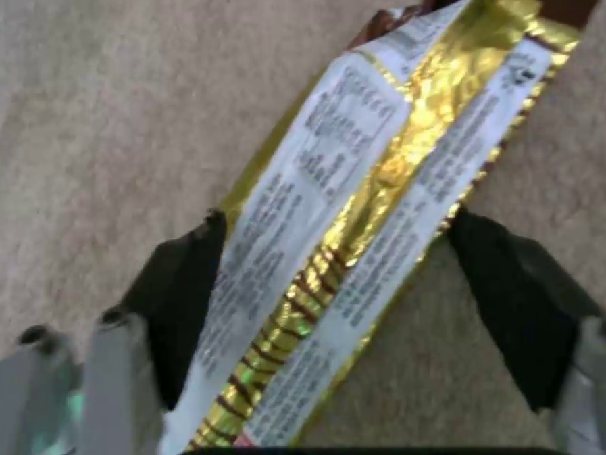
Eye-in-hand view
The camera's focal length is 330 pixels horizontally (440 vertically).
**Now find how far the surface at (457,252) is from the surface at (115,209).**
15.8 centimeters

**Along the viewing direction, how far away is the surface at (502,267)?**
9.4 centimeters

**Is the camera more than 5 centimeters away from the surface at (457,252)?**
Yes

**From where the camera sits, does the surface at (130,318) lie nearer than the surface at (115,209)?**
Yes

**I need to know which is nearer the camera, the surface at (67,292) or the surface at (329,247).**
The surface at (329,247)

